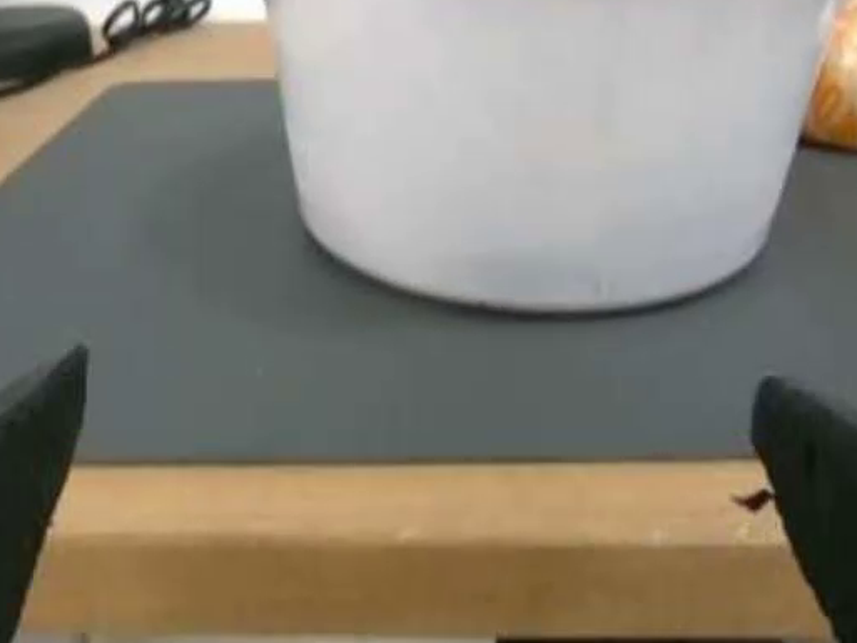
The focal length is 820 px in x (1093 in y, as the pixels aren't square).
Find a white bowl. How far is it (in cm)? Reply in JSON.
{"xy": [548, 91], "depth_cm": 22.3}
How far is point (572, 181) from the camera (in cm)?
23.6
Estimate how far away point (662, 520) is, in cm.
19.2
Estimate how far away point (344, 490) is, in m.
0.204
